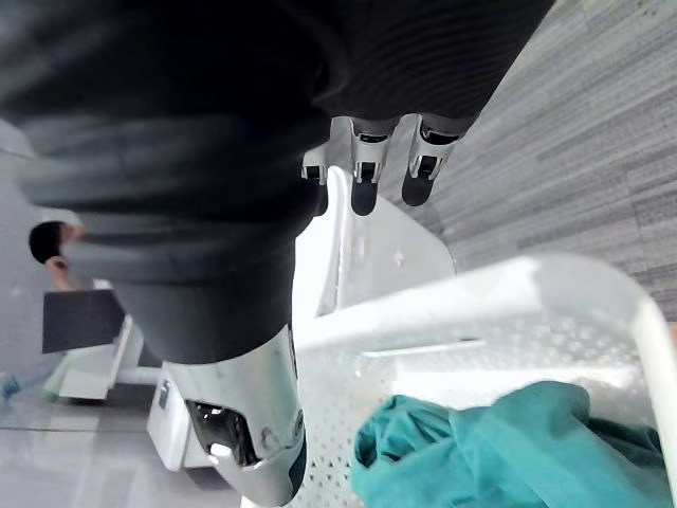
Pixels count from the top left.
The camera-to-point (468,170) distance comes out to 0.840m.
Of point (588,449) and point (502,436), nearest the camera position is point (588,449).
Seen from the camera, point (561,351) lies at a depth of 0.196m.
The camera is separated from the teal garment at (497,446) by 0.168m.
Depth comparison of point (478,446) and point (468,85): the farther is point (478,446).
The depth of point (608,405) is 0.177m.
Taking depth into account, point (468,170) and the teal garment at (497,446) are 0.803m apart.
